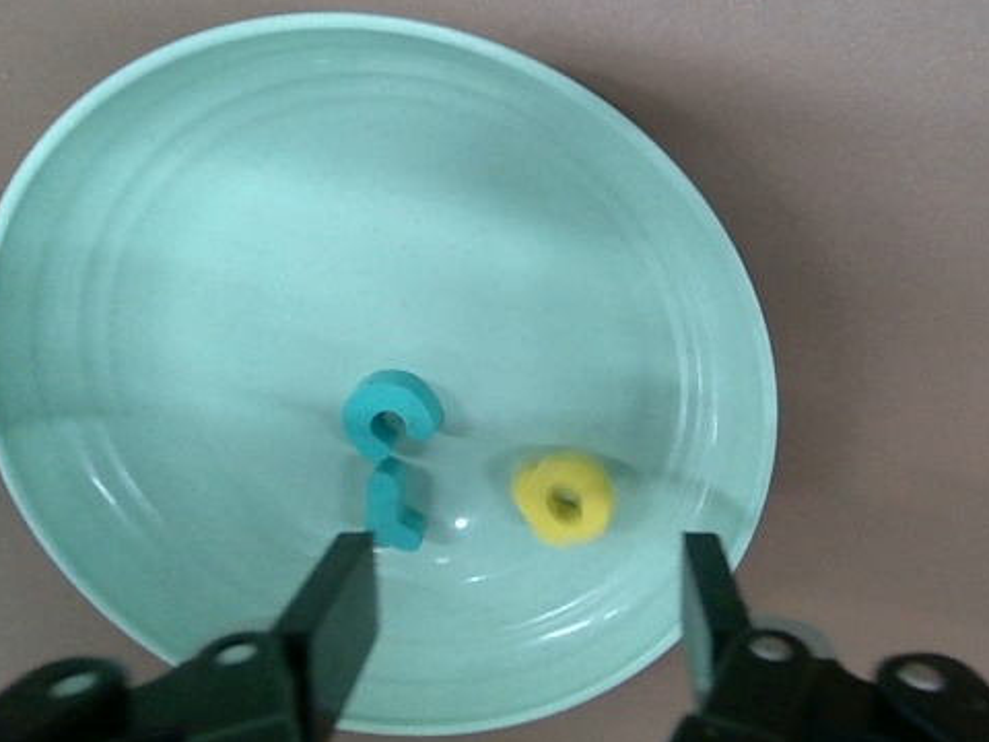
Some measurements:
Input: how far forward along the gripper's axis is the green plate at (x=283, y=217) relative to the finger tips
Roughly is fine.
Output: 5 centimetres
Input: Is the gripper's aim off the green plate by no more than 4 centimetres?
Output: no
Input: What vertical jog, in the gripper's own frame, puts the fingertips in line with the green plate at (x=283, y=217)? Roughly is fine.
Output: 7 centimetres up
